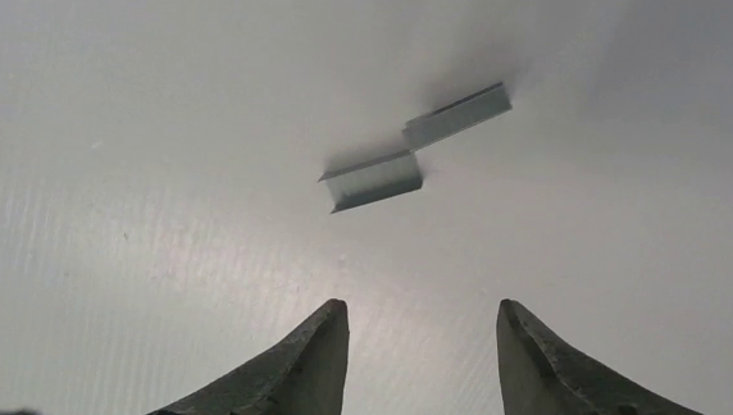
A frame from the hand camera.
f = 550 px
Q1. Find the distance between the spot at <144, 173> and the camera. In centimeters, please.
A1. 21.0 centimetres

Q2. How far from the camera would you say the spot at <333, 332> is? In centimeters, please.
A2. 12.0 centimetres

Q3. Is the gap between the camera and the spot at <487, 16> smaller than 10 centimetres?
A3. nope

Q4. Depth reading at the spot at <145, 255>? In centimeters, please.
A4. 22.1 centimetres

Q5. Estimate the distance that separates the spot at <19, 351> and the spot at <145, 255>. In centimeters, please.
A5. 8.2 centimetres

